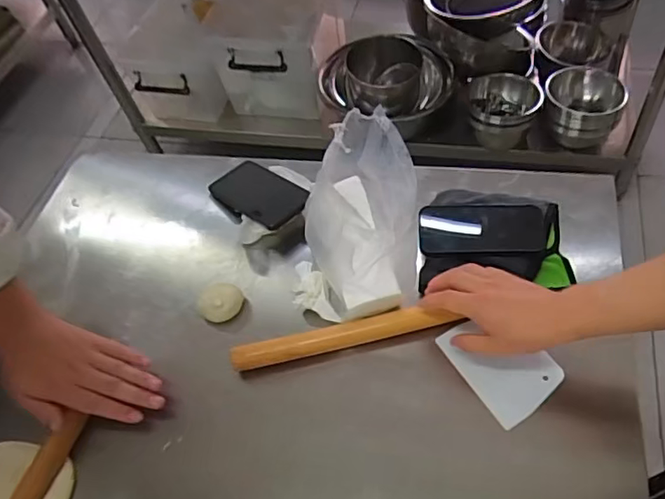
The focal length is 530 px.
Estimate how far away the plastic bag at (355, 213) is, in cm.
61.1
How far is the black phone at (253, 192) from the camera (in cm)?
70.5
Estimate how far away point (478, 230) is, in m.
0.642
